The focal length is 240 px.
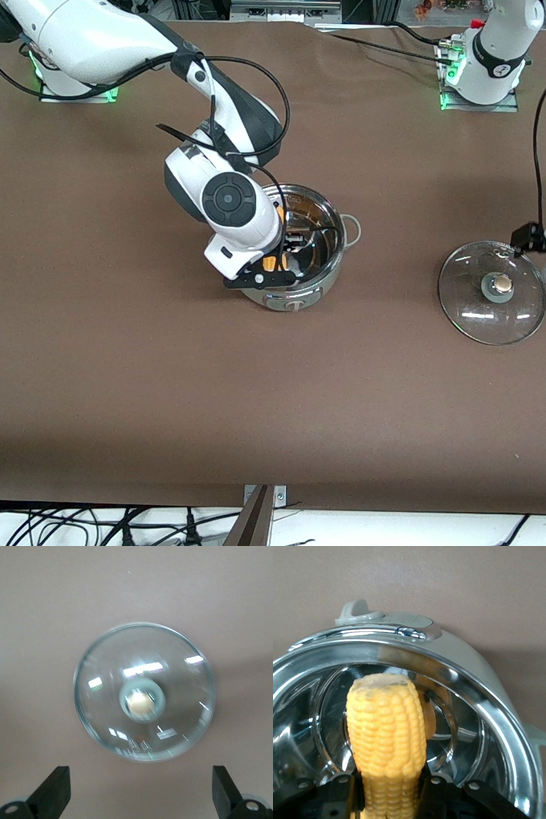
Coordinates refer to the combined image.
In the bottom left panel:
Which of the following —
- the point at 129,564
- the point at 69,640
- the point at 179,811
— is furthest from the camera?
the point at 179,811

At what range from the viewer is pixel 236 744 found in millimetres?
425

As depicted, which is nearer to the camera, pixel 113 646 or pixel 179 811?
pixel 113 646

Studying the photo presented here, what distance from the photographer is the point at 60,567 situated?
39.6cm

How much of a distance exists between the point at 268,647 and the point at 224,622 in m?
0.09

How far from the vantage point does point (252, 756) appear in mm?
426

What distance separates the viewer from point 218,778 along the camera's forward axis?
13.1cm

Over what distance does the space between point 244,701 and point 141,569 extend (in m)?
0.28

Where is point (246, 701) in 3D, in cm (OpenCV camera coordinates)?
(19.3, 3.3, 40.8)

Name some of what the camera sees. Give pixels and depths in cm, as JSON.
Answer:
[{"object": "lid", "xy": [144, 691], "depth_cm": 38.8}]

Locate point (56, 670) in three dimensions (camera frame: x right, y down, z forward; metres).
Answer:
(-0.138, -0.021, 0.431)

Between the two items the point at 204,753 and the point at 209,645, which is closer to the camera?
the point at 209,645

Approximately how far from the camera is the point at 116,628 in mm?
405

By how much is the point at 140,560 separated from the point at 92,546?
0.08 metres

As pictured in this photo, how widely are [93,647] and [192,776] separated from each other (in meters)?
0.30

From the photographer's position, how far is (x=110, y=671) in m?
0.42

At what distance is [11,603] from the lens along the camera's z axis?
1.363 ft

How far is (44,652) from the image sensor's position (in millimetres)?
427
